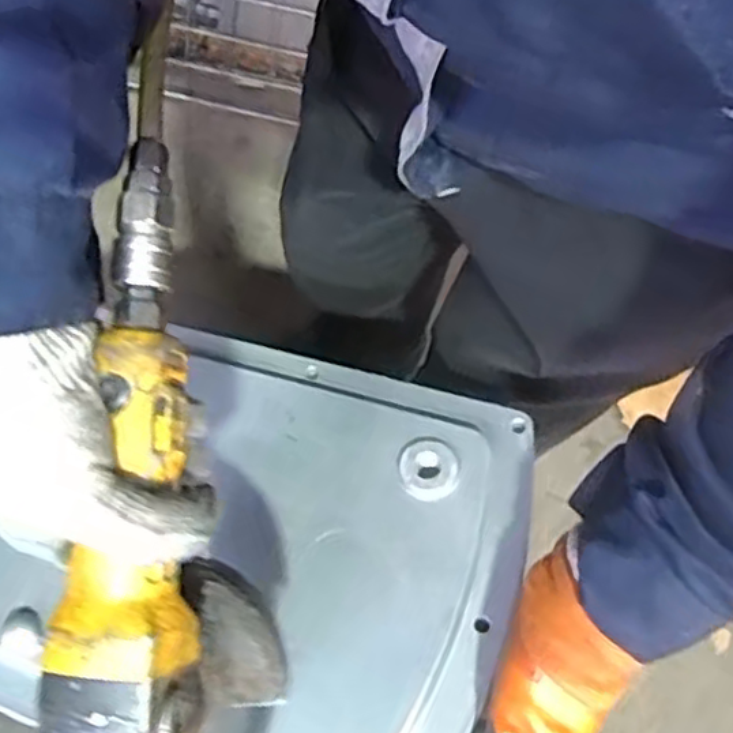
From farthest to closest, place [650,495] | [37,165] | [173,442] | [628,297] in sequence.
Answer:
[628,297], [650,495], [173,442], [37,165]

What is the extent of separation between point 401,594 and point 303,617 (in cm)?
5.5

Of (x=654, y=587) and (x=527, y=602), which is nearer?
(x=654, y=587)

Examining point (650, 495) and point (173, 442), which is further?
point (650, 495)

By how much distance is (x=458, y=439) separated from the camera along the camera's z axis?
51.9 centimetres

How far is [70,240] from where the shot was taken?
306 millimetres

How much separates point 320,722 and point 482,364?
0.270 meters

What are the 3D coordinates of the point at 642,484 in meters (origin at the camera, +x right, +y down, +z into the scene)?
(0.117, 0.050, 0.366)

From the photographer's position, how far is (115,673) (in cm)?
29.9

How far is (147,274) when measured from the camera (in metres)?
0.332

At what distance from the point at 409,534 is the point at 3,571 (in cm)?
24.4

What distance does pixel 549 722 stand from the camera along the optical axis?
396mm

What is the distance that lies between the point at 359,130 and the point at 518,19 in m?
0.376

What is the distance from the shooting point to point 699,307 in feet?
1.490

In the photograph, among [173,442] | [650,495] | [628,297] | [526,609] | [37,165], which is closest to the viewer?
[37,165]

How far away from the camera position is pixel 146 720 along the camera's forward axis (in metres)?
0.298

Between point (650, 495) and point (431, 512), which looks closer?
point (650, 495)

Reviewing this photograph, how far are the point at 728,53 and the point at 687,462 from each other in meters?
0.208

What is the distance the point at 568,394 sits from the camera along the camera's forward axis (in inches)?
23.35

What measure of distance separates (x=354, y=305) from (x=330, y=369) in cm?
26.2

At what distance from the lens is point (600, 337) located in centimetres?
49.4

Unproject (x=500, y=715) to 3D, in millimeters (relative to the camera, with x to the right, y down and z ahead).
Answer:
(63, 166, 403)

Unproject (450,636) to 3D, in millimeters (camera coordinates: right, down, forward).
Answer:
(44, 144, 452)
